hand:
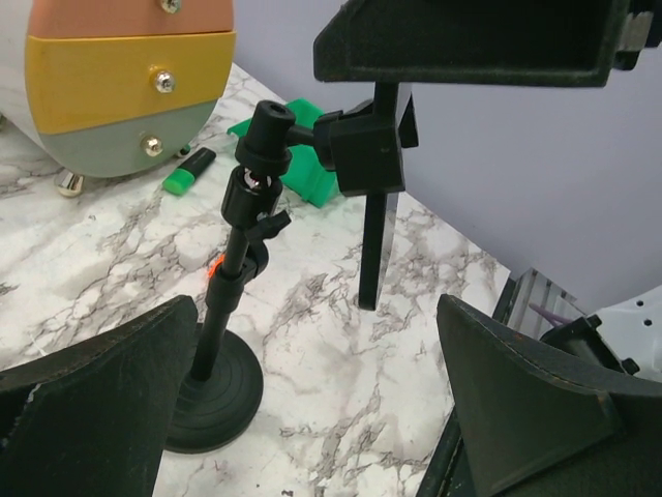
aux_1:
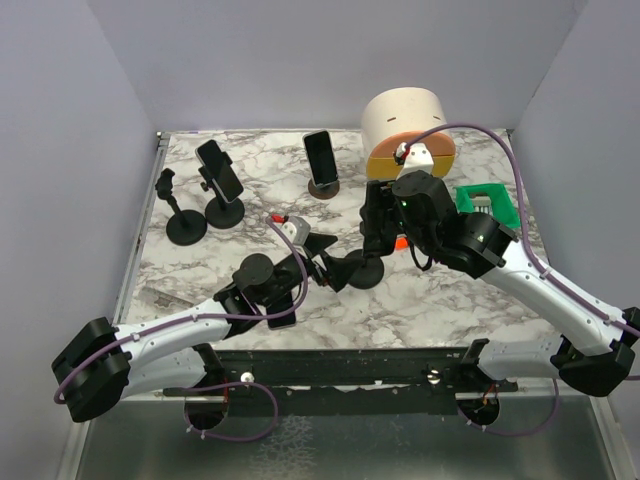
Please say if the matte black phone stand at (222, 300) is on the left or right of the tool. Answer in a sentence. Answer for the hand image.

It's left for the matte black phone stand at (222, 300).

